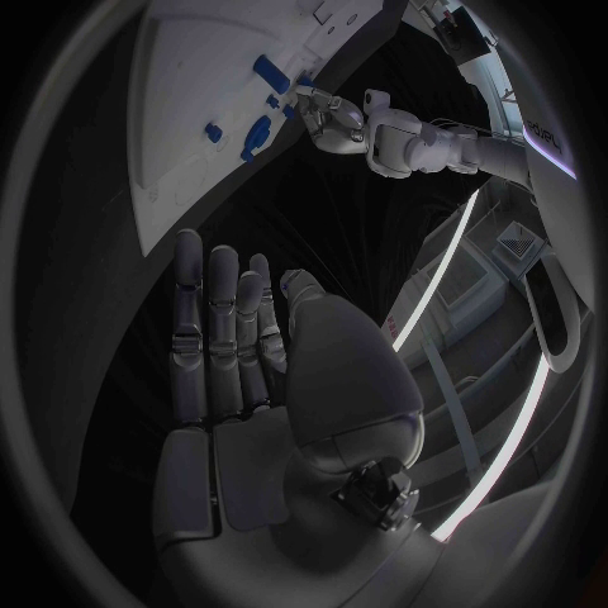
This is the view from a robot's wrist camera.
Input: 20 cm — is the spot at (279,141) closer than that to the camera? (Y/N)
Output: N
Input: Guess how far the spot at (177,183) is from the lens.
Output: 15 cm
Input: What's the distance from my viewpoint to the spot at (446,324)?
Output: 150 cm
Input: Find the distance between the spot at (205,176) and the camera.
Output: 21 cm
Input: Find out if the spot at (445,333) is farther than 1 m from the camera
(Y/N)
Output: Y
